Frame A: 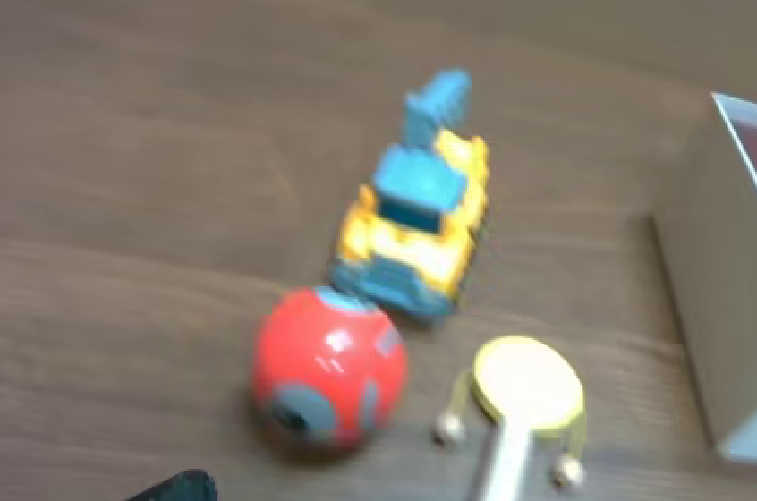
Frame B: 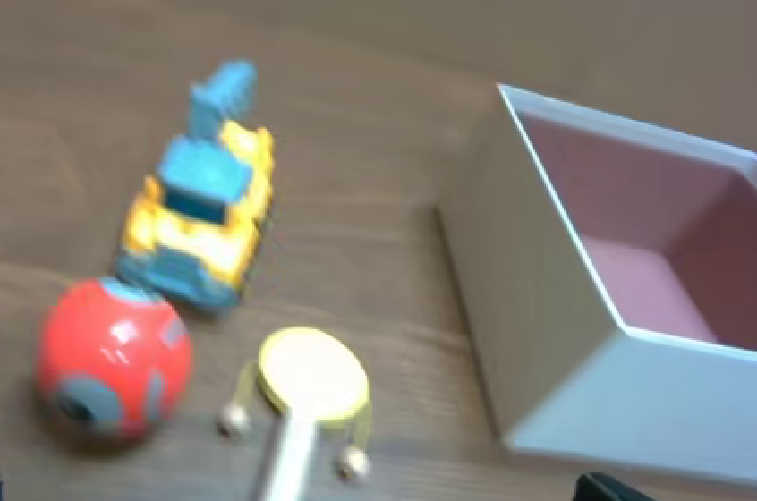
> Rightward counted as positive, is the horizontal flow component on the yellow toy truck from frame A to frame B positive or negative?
negative
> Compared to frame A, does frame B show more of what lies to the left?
no
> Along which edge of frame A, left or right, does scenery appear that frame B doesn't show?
left
